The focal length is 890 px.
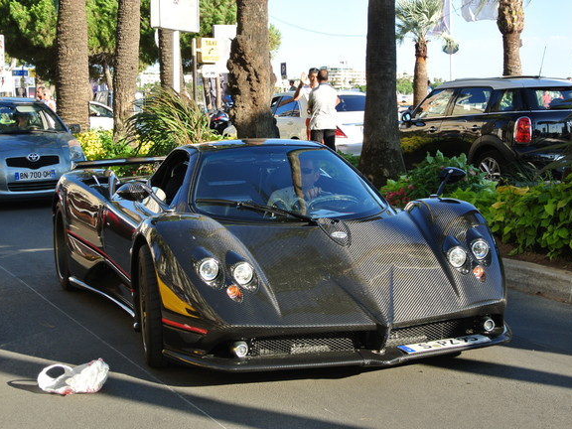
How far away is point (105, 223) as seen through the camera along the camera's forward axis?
6511 mm

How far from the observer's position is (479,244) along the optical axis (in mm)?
5293

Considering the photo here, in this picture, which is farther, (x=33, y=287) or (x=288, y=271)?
(x=33, y=287)

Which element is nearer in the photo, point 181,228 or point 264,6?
point 181,228

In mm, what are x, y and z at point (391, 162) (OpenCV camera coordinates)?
(1362, -672, 11455)

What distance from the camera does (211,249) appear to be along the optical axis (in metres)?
4.90

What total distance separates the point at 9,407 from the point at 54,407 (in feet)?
0.81

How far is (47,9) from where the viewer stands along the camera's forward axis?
55370 millimetres

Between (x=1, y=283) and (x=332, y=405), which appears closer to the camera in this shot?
(x=332, y=405)

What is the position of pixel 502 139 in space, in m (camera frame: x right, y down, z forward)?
(2.99, -1.03, 12.26)

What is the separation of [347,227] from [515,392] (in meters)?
1.39

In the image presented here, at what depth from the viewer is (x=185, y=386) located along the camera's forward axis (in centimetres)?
484

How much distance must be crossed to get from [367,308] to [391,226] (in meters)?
0.99

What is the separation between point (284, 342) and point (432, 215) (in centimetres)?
154

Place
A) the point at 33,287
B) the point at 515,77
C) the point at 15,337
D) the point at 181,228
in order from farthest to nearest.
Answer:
the point at 515,77, the point at 33,287, the point at 15,337, the point at 181,228

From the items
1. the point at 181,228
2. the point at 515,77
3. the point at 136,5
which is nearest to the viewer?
the point at 181,228

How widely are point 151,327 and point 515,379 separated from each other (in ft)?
6.69

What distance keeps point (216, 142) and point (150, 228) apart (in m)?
1.37

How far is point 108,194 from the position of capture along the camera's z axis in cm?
686

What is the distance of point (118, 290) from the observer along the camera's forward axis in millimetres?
6273

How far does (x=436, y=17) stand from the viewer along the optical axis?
137ft

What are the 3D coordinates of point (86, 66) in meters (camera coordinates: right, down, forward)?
(-4.33, -3.23, 19.30)

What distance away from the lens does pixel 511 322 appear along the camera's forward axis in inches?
248
